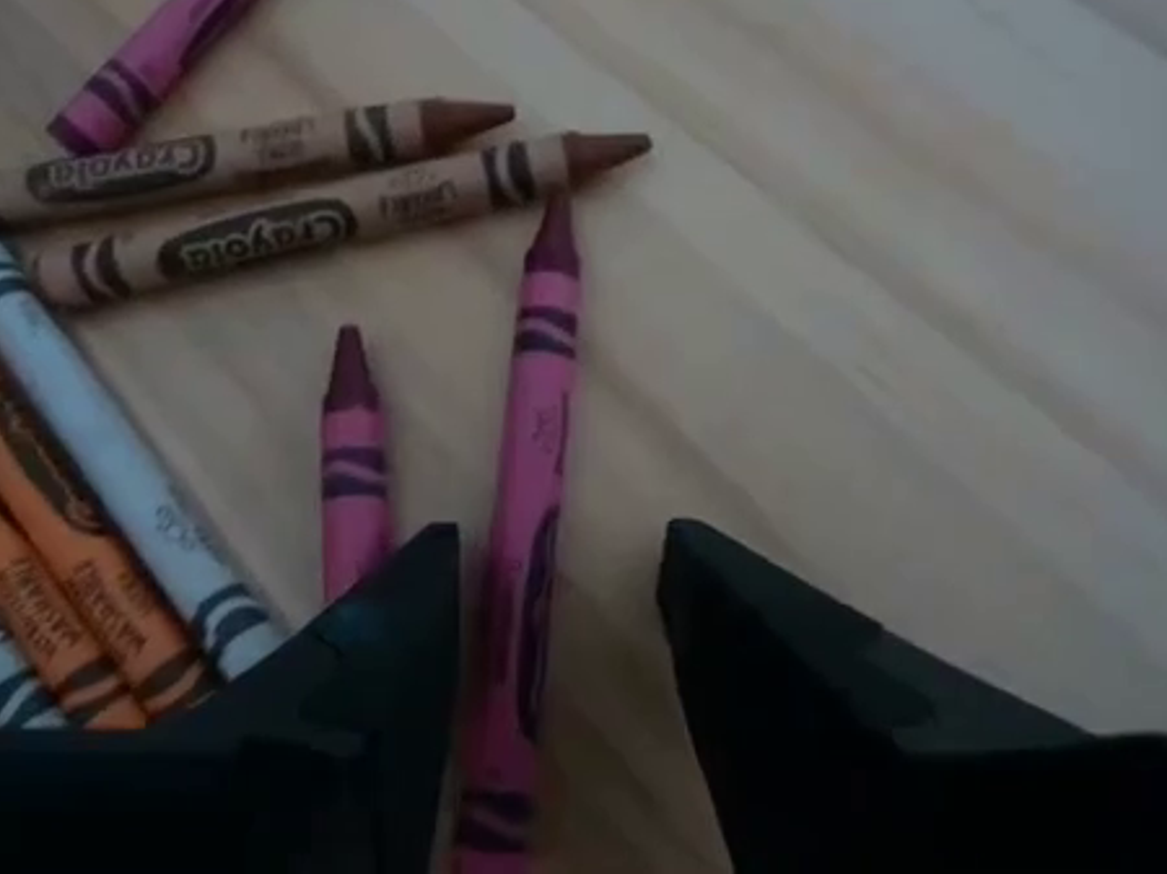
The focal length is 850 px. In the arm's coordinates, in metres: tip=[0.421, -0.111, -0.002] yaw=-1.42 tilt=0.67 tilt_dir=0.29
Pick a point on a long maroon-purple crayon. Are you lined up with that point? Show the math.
Long maroon-purple crayon: pixel (530, 501)
Going straight down, the gripper lands at: (568, 553)
Gap right in the image ≈ -0.004 m
Gap up in the image ≈ 0.007 m
Image right, in the arm's axes = (cos(yaw), sin(yaw)) = (cos(-1.42), sin(-1.42)) = (0.150, -0.989)
Image up, in the arm's axes = (-sin(yaw), cos(yaw)) = (0.989, 0.150)
Move = gap right × image right + gap up × image up = -0.004 × (0.150, -0.989) + 0.007 × (0.989, 0.150) = (0.006, 0.005) m
Target = tip + move = (0.421, -0.111) + (0.006, 0.005) = (0.427, -0.106) m
Length of the move = √(0.006² + 0.005²) = 0.008 m
Lined up (within 0.02 m)? 0.008 < 0.02, so yes
